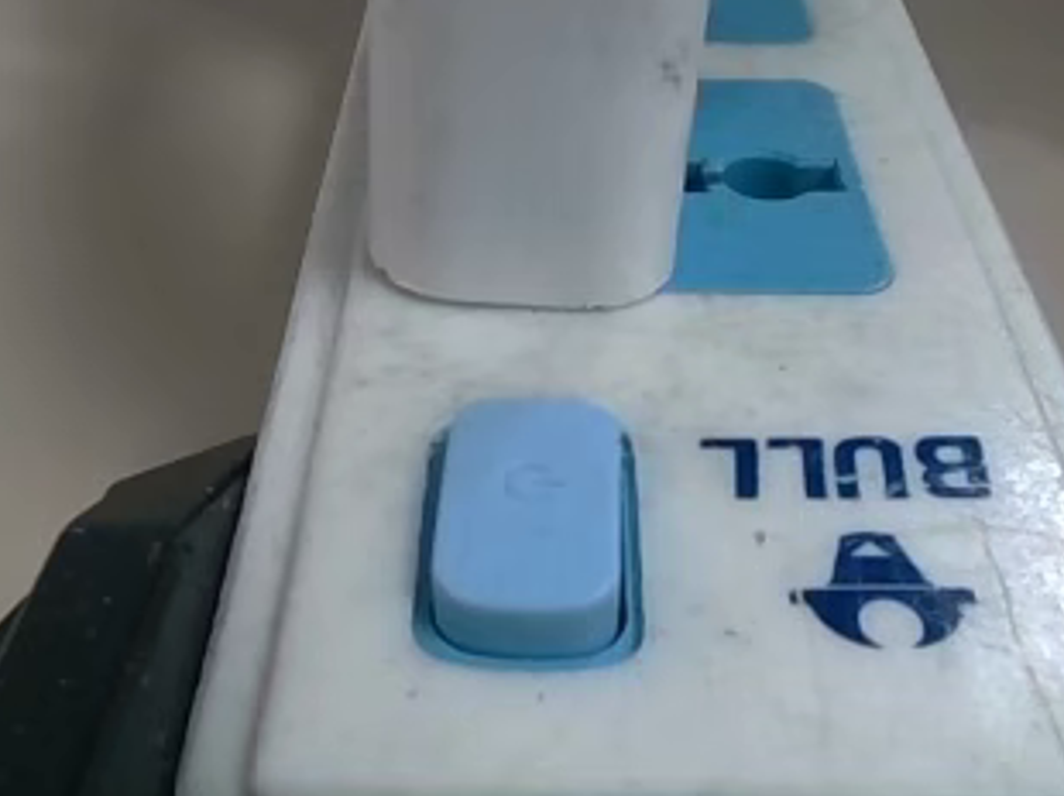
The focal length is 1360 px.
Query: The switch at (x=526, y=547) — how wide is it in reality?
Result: roughly 1.1 centimetres
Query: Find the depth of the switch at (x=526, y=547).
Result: roughly 7.7 centimetres
